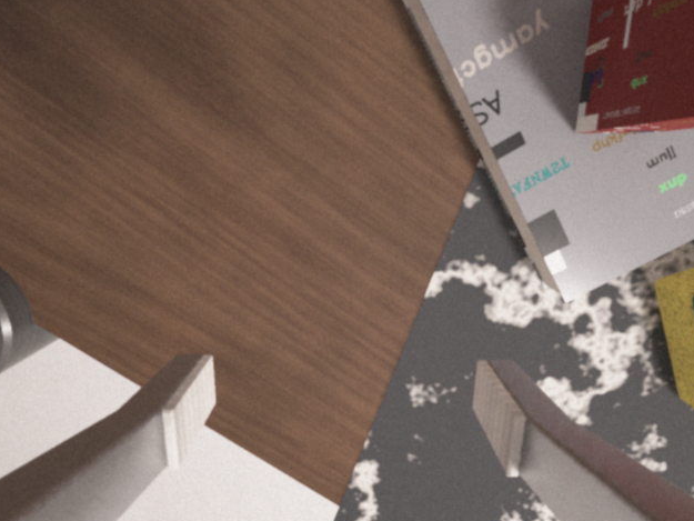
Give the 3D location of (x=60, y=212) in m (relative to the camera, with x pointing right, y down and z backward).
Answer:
(-0.182, -0.030, -0.250)

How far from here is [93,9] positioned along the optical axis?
0.221m

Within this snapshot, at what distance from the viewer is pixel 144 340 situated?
0.884 feet

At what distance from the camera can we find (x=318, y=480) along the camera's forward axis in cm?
29.4

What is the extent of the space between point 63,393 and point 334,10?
3.705 ft

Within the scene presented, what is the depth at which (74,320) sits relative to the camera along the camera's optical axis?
26.7 centimetres

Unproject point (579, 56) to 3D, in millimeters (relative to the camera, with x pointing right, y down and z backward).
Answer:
(115, -101, -196)

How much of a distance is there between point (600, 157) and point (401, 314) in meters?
0.142

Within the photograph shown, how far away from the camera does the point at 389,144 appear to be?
0.235 m

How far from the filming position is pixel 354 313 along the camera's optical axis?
0.857 feet

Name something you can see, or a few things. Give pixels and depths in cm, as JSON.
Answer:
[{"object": "box", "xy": [642, 64], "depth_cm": 15.6}, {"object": "book", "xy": [536, 150], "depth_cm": 20.7}]

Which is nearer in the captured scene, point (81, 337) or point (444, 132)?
point (444, 132)

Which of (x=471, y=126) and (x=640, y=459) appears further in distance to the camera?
(x=640, y=459)

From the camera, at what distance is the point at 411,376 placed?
0.887 ft

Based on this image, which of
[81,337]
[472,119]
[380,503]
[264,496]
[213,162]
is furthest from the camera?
[264,496]

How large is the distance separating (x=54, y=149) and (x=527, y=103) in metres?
0.273

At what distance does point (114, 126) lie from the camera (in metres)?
0.236

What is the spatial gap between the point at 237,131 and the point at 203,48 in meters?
0.048
